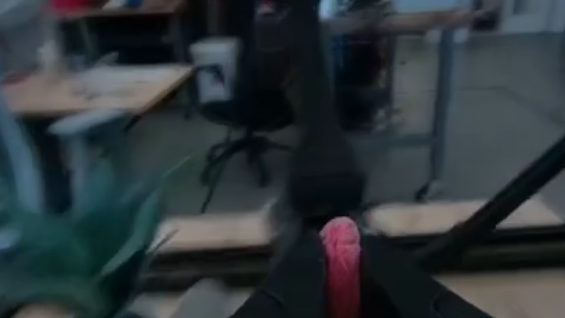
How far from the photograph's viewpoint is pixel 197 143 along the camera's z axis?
3709mm

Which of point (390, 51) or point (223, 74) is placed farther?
point (223, 74)

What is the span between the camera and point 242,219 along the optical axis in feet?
2.366

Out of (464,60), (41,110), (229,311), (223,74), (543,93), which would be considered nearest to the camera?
(229,311)

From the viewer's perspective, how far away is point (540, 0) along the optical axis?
5.390m

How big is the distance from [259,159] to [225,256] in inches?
112.30

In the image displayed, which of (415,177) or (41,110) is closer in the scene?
(41,110)

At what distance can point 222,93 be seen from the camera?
3493mm

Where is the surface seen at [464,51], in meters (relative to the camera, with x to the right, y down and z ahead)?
(2.188, -1.291, 5.489)

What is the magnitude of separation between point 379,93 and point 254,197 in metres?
1.138

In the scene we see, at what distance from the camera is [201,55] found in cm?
350.5

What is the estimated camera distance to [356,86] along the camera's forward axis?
10.622 feet

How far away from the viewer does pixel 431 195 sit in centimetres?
256.6

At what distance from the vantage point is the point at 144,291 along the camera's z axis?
561 millimetres

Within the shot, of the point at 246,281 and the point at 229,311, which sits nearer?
the point at 229,311

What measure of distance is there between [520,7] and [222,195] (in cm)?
459.6

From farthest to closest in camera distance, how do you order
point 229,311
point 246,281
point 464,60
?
point 464,60 → point 246,281 → point 229,311

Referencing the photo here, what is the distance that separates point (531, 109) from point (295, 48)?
4102 millimetres

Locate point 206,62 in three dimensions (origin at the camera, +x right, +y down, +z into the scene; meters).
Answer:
(-0.566, -0.718, 3.489)

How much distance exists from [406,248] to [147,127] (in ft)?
12.606

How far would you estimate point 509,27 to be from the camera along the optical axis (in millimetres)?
5545

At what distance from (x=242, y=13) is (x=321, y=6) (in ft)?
11.453

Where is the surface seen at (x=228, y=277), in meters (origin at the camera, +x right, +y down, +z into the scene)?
(-0.067, 0.147, 0.562)
